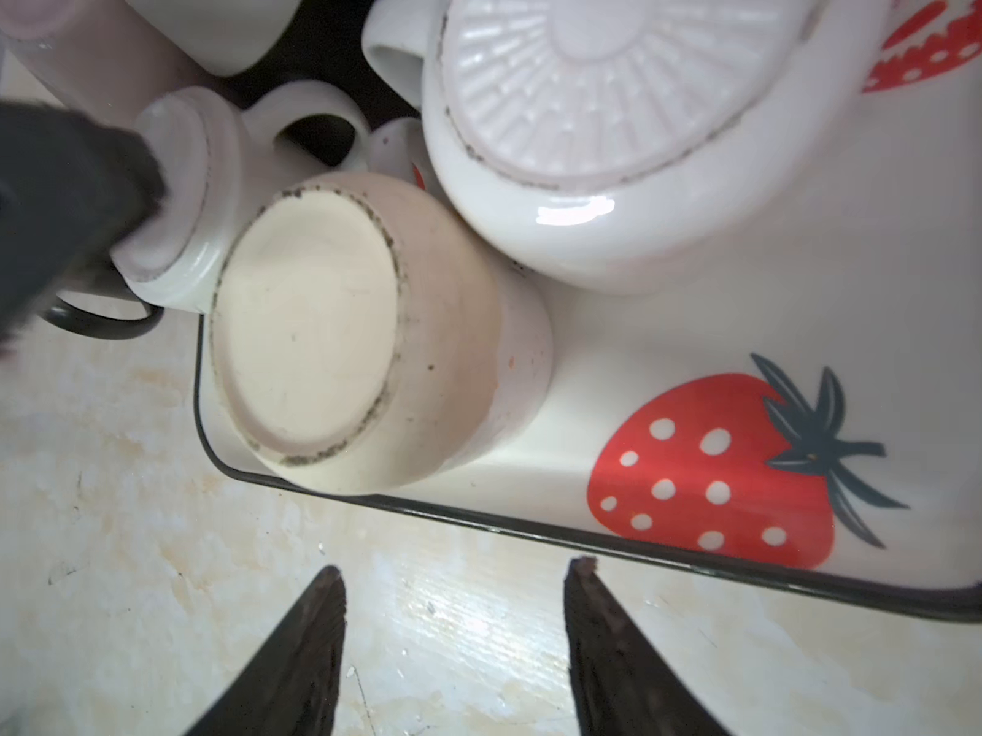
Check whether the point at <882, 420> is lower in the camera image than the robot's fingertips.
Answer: no
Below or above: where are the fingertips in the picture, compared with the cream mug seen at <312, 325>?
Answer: below
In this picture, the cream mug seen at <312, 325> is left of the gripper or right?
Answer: left
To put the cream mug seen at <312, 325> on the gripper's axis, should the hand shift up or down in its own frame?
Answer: up
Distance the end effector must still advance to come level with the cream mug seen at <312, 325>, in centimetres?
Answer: 3.5cm
